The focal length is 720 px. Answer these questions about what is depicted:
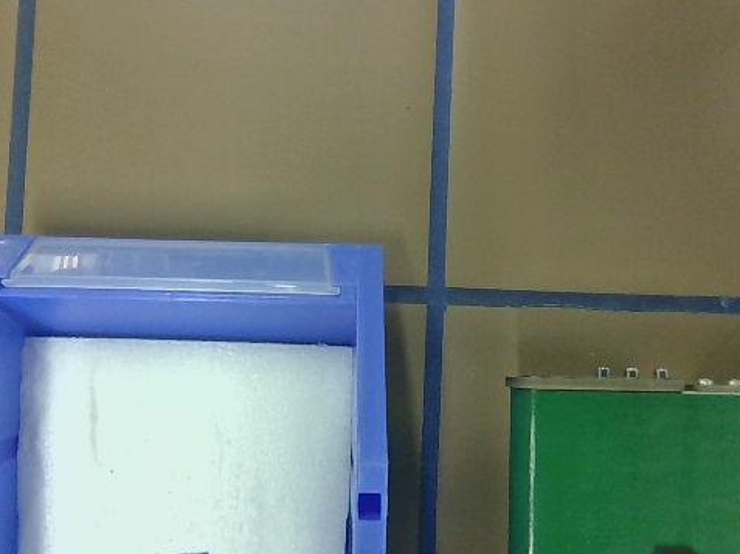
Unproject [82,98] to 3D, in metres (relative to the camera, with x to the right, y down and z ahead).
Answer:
(-0.163, -0.101, 0.413)

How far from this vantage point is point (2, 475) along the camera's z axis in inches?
13.94

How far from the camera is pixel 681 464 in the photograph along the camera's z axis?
1.111ft

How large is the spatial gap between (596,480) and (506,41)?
9.77 inches

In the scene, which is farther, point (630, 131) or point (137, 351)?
point (630, 131)

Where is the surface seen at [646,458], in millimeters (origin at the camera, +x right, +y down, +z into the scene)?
(131, 86, 338)

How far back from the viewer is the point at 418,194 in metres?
0.414

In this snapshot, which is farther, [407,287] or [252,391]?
[407,287]

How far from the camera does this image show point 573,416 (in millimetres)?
338

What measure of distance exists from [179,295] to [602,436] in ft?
0.694

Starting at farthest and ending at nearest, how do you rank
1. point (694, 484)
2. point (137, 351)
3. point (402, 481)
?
1. point (402, 481)
2. point (137, 351)
3. point (694, 484)

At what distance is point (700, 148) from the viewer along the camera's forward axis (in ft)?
1.374

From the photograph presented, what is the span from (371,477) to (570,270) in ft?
0.659

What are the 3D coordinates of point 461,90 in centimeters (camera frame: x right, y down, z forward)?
(5.2, -10.7, 41.8)

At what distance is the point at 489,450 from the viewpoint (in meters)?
0.404

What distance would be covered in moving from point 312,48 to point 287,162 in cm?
6.7

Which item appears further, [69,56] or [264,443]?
[69,56]

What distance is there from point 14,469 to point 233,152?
0.205 m

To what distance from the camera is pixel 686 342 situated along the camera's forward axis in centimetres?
41.1

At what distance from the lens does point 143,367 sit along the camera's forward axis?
0.372 meters

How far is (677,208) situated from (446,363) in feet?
0.527

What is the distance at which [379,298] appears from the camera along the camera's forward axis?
1.113 feet

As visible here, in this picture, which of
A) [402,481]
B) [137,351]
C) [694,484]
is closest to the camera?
[694,484]
